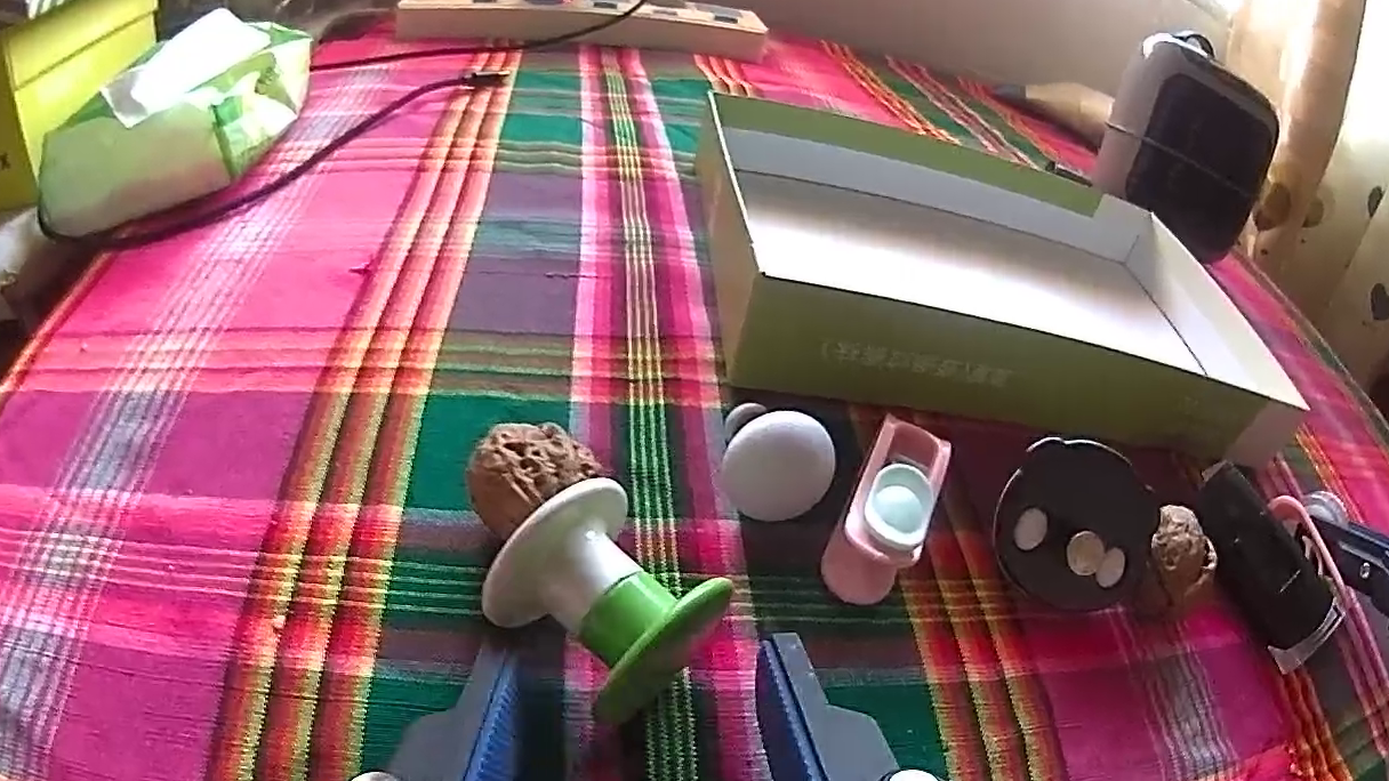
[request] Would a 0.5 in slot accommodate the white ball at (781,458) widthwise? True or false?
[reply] False.
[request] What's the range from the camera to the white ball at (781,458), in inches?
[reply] Roughly 5.8 in.
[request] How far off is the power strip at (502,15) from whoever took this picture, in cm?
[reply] Roughly 39.1 cm.
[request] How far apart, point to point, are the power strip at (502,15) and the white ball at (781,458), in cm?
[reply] Roughly 40.7 cm.
